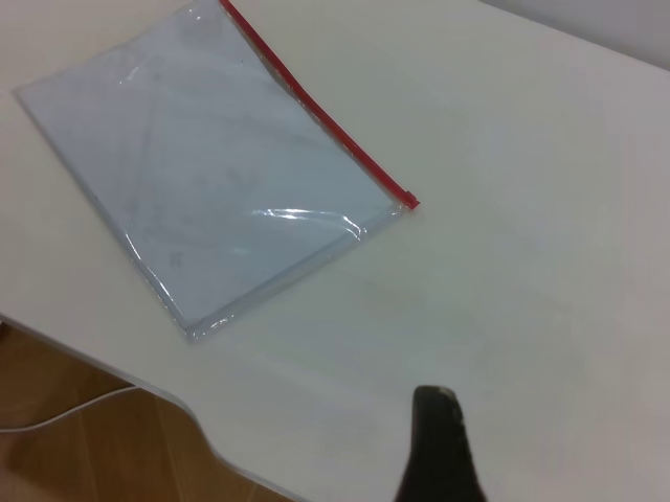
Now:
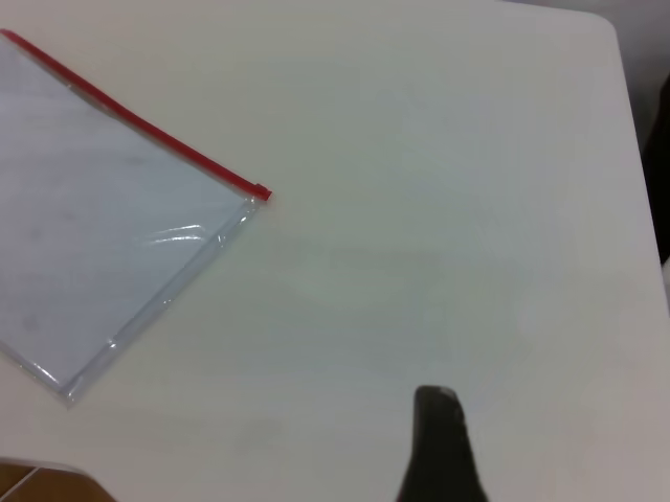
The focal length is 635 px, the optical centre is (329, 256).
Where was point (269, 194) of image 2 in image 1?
[417, 203]
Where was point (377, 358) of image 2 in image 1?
[482, 391]
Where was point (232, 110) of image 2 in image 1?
[402, 117]
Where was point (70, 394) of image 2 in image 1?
[194, 334]
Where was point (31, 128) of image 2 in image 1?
[218, 87]
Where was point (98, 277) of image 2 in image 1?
[243, 237]
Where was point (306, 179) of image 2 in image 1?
[455, 200]
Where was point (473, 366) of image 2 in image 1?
[578, 430]
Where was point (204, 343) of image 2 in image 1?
[322, 325]
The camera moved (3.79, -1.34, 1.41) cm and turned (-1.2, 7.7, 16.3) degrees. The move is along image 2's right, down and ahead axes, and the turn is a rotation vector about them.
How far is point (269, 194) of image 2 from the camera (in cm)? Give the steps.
In image 1: (417, 203)
Lens distortion: small
Without the rotation = (417, 203) rotated by (1.2, -7.7, -16.3) degrees = (312, 180)
Shift in x = 312 - 269 = 43 px
Pixels from centre = 312 - 329 = -17 px
Depth = (focal length * move right - pixels from centre * move ahead) / shift = (635 * 3.79 - (-17) * 1.41) / 43 = (2406.65 - (-23.97)) / 43 = 2430.62 / 43 = 56.5 cm
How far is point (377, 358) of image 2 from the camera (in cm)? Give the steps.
In image 1: (482, 391)
Lens distortion: small
Without the rotation = (482, 391) rotated by (1.2, -7.7, -16.3) degrees = (423, 339)
Shift in x = 423 - 377 = 46 px
Pixels from centre = 423 - 329 = 94 px
Depth = (focal length * move right - pixels from centre * move ahead) / shift = (635 * 3.79 - 94 * 1.41) / 46 = (2406.65 - 132.54) / 46 = 2274.11 / 46 = 49.4 cm
